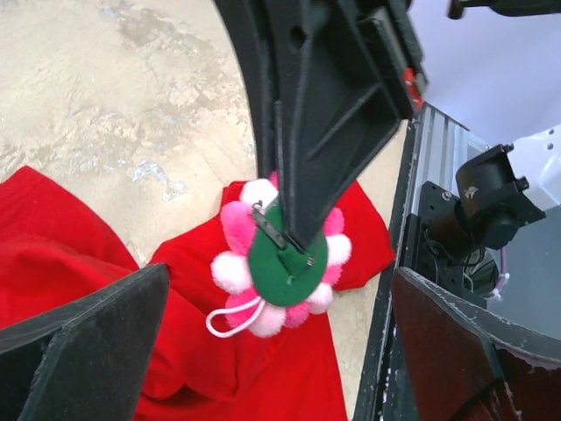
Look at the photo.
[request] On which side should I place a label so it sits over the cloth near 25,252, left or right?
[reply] Left
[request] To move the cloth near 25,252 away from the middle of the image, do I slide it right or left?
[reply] Left
